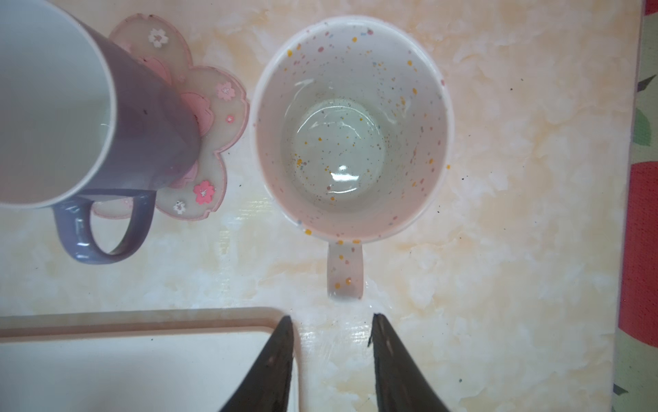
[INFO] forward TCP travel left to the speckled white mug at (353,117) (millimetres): 141
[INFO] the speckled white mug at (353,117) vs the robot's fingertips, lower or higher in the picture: higher
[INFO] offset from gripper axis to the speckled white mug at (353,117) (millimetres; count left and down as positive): (-18, -58)
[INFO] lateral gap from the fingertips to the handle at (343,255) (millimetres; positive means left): -6
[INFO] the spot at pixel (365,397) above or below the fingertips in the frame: below
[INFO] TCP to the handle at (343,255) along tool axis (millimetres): 28
